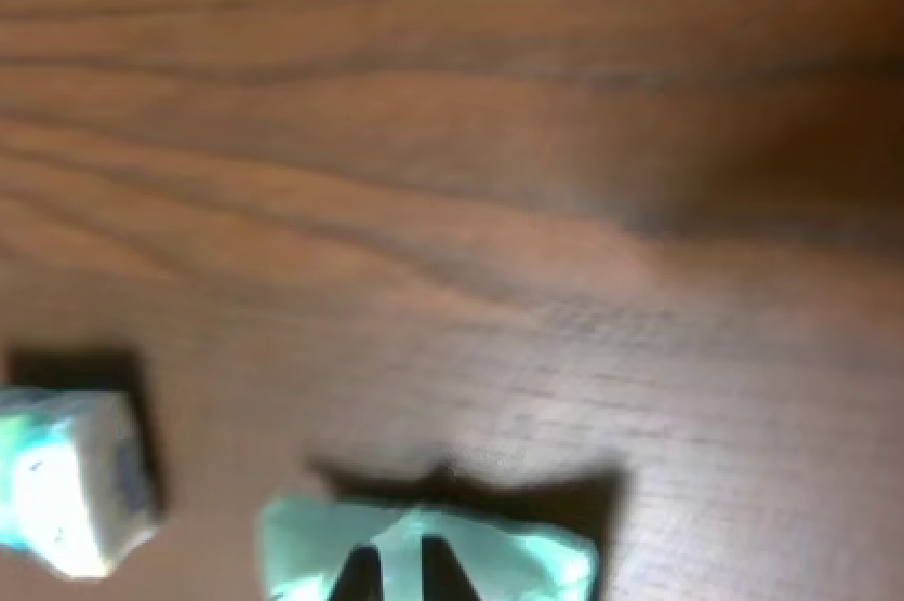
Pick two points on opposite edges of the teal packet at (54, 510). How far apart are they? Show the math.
Physical size: about 6.1 cm
Opposite edges: (23, 387), (71, 577)
Size in pixels = sqrt((71 - 23)^2 + (577 - 387)^2) = 196 px
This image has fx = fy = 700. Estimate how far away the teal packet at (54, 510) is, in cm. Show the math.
Distance from the camera = focal length * physical size / size in pixels = 700 * 6.1 / 196 = 21.8 cm
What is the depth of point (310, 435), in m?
0.19
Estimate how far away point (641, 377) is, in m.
0.14
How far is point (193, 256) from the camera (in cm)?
19.1
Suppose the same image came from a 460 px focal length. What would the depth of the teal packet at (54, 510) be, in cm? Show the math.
Distance from the camera = focal length * physical size / size in pixels = 460 * 6.1 / 196 = 14.3 cm
